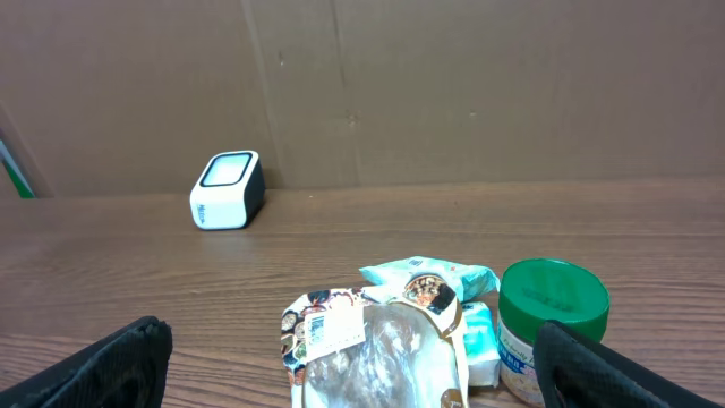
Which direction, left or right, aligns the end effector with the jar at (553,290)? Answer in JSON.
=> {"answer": "right"}
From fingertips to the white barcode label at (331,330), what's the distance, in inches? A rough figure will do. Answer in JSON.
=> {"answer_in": 8}
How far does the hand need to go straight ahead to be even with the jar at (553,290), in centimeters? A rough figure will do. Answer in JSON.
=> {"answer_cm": 13}
